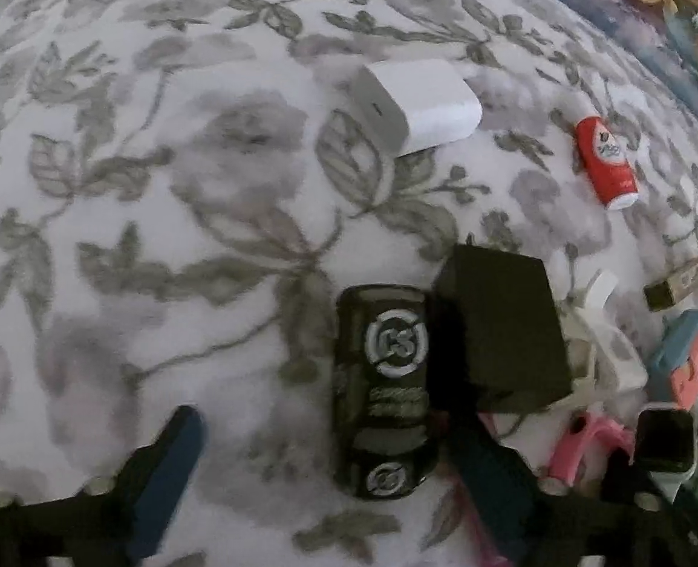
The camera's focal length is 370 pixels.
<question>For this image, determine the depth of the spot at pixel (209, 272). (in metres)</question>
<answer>Estimated at 0.130m.</answer>
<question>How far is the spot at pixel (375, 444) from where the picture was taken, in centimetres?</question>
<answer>Approximately 10.3cm.</answer>
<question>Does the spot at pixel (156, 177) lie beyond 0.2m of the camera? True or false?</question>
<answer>False.</answer>
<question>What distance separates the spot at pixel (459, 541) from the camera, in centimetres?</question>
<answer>Roughly 11.4cm from the viewpoint.</answer>
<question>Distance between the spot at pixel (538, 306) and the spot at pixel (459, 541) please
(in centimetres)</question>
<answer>Estimated: 9.4cm.</answer>
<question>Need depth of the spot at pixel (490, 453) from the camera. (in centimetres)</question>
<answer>It's 8.5cm away.</answer>
